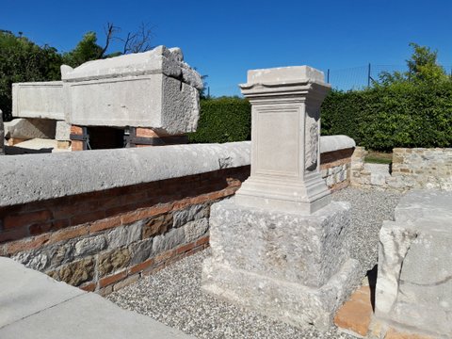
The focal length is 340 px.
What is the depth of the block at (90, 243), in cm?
272.4
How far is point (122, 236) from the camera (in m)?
2.909
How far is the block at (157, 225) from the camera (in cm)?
329.6
